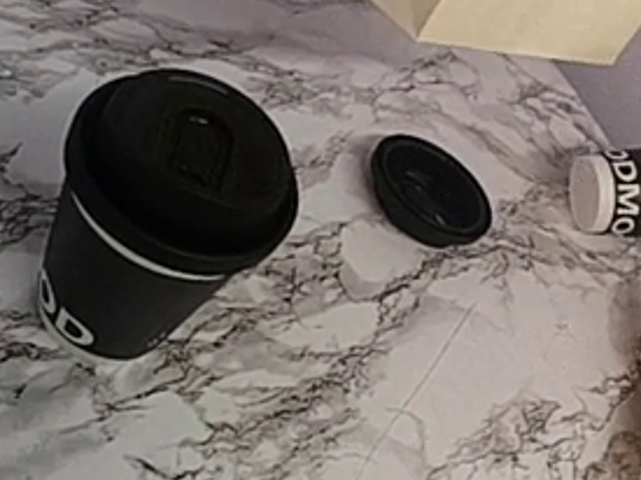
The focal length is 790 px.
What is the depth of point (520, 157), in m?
0.609
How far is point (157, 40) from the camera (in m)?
0.492
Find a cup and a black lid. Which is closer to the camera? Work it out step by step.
Cup: pixel (180, 180), depth ≈ 25.9 cm
Black lid: pixel (434, 199), depth ≈ 49.9 cm
Depths: 25.9 < 49.9
Closer: cup
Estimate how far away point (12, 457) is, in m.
0.310
